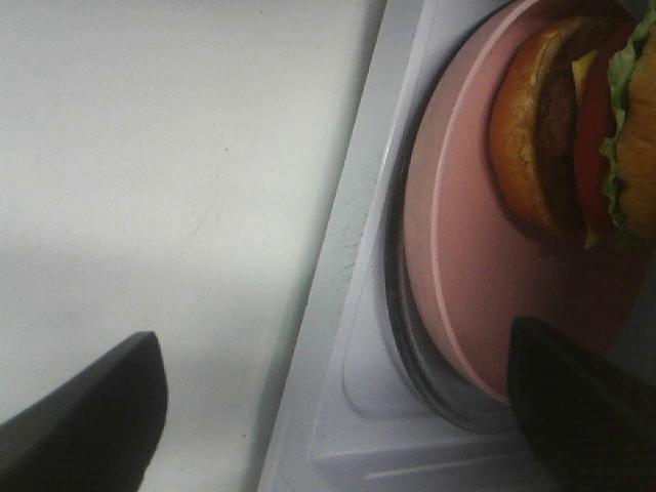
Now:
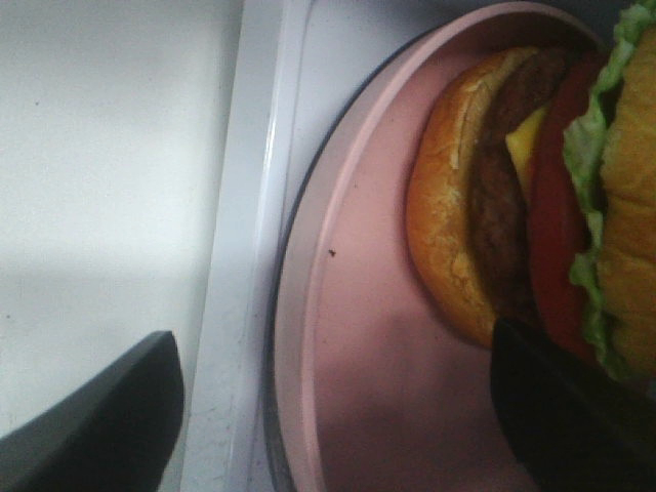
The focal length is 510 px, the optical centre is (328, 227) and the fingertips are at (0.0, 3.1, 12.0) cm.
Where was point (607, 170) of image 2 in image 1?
[632, 86]
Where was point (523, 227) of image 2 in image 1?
[573, 122]
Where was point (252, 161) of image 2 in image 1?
[399, 56]
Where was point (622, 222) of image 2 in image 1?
[636, 117]
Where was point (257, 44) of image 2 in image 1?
out of view
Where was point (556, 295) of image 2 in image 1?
[589, 164]
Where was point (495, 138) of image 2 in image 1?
[563, 66]
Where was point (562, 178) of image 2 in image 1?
[604, 88]
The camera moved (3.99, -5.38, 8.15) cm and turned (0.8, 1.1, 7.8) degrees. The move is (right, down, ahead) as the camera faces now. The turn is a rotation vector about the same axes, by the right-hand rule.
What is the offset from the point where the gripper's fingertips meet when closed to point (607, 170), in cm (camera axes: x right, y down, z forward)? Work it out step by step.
Match in image 1: (632, 86)
Lens distortion: small
Corrected for the turn = (632, 86) rotated by (-0.8, -1.1, -7.8) degrees = (597, 56)
Disparity in y = 56 - 170 = -114 px
Pixels from centre = 56 - 227 = -171 px
Depth = (focal length * move down - pixels from centre * move ahead) / disparity = (510 * (-5.38) - (-171) * 8.15) / (-114) = (-2743.8 - (-1393.65)) / (-114) = -1350.15 / (-114) = 11.8 cm
Right of the camera = (x - centre x) * depth / focal length = (607 - 328) * 11.8 / 510 = 6.5 cm
Down from the camera = (y - centre y) * depth / focal length = (170 - 227) * 11.8 / 510 = -1.3 cm
Offset = (right, down, depth) - fingertips = (6.5, -1.3, 11.8) - (0.0, 3.1, 12.0) = (6.5, -4.4, -0.2) cm
Would the fingertips close on that exact spot? no
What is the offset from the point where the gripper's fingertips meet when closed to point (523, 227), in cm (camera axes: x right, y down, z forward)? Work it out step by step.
Match in image 1: (573, 122)
Lens distortion: small
Corrected for the turn = (573, 122) rotated by (-0.8, -1.1, -7.8) degrees = (545, 99)
Disparity in y = 99 - 227 = -128 px
Pixels from centre = 99 - 227 = -128 px
Depth = (focal length * move down - pixels from centre * move ahead) / disparity = (510 * (-5.38) - (-128) * 8.15) / (-128) = (-2743.8 - (-1043.2)) / (-128) = -1700.6 / (-128) = 13.3 cm
Right of the camera = (x - centre x) * depth / focal length = (523 - 328) * 13.3 / 510 = 5.1 cm
Down from the camera = (y - centre y) * depth / focal length = (227 - 227) * 13.3 / 510 = 0.0 cm
Offset = (right, down, depth) - fingertips = (5.1, 0.0, 13.3) - (0.0, 3.1, 12.0) = (5.1, -3.1, 1.3) cm
Would the fingertips close on that exact spot? no
